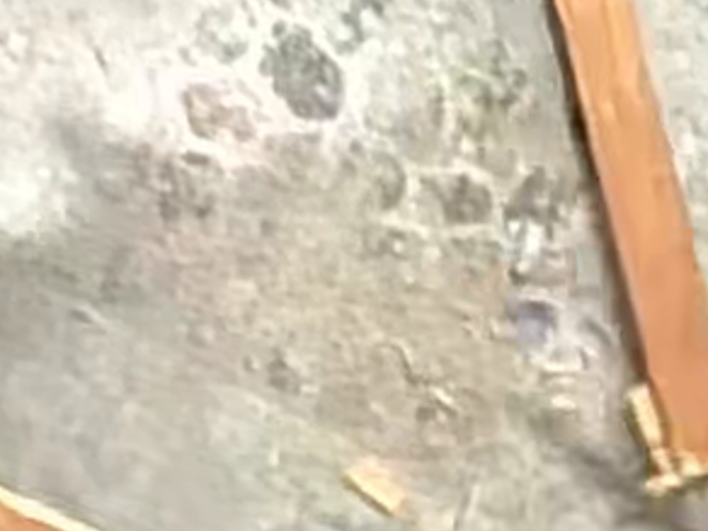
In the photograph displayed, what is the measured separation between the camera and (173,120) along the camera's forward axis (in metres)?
0.92

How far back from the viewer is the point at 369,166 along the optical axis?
912 mm

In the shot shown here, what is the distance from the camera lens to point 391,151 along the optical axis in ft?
2.99

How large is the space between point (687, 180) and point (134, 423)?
11.93 inches

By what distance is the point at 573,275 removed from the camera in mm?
901

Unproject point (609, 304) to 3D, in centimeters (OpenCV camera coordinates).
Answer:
(12.6, 1.9, 90.0)

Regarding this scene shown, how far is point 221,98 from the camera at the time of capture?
3.013ft

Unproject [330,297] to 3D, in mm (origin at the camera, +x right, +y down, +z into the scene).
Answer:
(-11, 16, 920)

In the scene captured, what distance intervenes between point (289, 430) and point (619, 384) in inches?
6.58

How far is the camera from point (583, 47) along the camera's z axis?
0.88 m

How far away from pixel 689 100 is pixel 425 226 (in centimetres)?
14.4

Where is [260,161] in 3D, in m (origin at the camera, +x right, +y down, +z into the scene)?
(-0.047, -0.052, 0.919)

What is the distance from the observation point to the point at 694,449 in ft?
2.91

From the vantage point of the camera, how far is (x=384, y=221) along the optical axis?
91.3cm

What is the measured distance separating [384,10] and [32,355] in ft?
0.82

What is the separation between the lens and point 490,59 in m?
0.90
